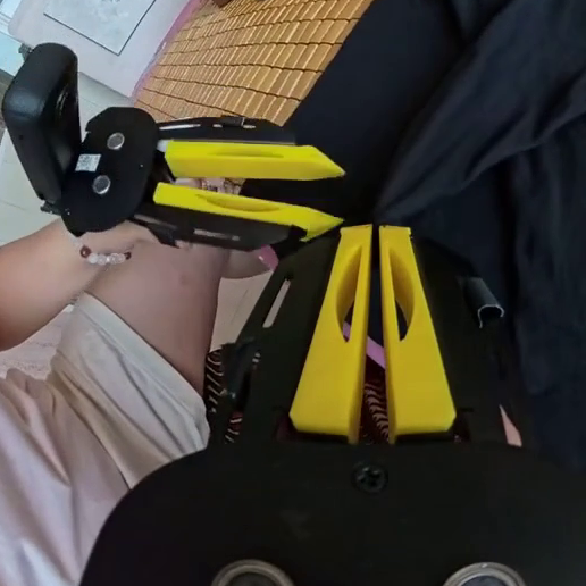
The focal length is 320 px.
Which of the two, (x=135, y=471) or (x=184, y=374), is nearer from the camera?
(x=135, y=471)

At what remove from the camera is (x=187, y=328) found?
0.358 meters

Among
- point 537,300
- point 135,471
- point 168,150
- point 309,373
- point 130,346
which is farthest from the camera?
point 130,346

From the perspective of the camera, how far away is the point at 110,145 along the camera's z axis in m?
0.164

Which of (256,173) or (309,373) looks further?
(256,173)

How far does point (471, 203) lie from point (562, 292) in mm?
74

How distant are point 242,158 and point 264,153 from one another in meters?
0.012

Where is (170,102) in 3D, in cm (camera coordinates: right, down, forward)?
(-25.7, -34.8, 53.4)

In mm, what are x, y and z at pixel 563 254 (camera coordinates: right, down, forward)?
(137, -14, 122)

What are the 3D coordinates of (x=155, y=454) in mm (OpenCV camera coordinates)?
(-126, 144, 261)

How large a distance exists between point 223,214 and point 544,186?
174 mm

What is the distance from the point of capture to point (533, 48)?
0.392 feet

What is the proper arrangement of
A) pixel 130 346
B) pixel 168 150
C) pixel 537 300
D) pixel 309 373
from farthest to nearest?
pixel 130 346 > pixel 168 150 > pixel 537 300 > pixel 309 373

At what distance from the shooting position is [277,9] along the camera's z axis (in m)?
0.343

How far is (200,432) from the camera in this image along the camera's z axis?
31.6 cm

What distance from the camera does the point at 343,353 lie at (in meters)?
0.075

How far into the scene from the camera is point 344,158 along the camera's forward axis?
226mm

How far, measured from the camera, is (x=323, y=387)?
0.070 m

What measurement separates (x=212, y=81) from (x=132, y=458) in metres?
0.493

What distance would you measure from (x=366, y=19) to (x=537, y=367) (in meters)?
0.321

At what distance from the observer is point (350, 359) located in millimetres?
74

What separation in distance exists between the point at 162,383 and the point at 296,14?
0.459 m

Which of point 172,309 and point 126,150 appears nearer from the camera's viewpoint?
point 126,150
